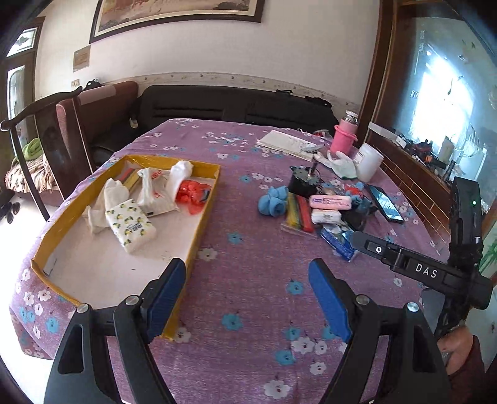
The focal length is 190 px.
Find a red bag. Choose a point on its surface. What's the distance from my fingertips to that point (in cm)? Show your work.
Where the fingertips would meet: at (247, 258), depth ≈ 13.1 cm
Red bag: at (192, 196), depth ≈ 31.0 cm
Forward = object depth - fingertip depth = 31.0 - 13.1 = 17.9 cm
Right of the fingertips ≈ -9.2 cm
Down from the fingertips ≈ -5.6 cm
Total distance = sqrt(forward^2 + right^2 + down^2) = sqrt(17.9^2 + (-9.2)^2 + (-5.6)^2) = 20.9 cm
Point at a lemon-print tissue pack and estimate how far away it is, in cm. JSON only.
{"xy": [130, 225], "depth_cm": 22.8}
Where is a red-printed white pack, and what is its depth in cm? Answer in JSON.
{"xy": [153, 192], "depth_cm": 28.9}
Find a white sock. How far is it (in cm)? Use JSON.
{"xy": [178, 173], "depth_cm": 32.6}
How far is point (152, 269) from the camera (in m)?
0.21
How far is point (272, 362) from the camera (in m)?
0.15
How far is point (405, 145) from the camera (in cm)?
91.6
